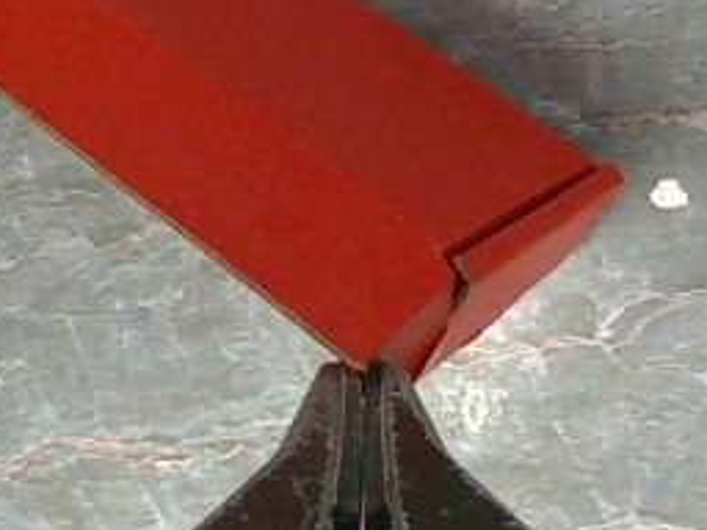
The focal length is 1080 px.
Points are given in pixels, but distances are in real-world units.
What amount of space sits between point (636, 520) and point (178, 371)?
12.2 centimetres

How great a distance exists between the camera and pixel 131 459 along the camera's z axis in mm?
303

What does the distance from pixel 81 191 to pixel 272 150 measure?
13.6 cm

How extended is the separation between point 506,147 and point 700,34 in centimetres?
4.8

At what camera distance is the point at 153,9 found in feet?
0.584

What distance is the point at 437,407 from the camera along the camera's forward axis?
0.843ft

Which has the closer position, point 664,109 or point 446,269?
point 446,269

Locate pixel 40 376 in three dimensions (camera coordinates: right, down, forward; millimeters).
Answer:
(-89, 32, 308)

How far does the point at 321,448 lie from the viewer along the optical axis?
112 millimetres

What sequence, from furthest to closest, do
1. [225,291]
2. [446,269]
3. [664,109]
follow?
[225,291] → [664,109] → [446,269]

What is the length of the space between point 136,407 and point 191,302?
38 mm

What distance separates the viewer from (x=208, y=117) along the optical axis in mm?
163

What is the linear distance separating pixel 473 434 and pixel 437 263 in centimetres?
10.8

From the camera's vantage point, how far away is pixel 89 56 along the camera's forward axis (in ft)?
0.540

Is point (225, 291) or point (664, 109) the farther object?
point (225, 291)

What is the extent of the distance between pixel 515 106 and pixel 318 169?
0.069 meters

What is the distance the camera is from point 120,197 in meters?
0.279

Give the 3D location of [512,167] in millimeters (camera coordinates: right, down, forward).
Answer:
(28, -17, 192)

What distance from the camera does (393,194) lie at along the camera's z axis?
0.538ft

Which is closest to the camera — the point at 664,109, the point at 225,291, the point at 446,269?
the point at 446,269

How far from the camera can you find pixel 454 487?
10.1 centimetres

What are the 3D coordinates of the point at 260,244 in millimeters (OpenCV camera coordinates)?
(-13, -3, 151)
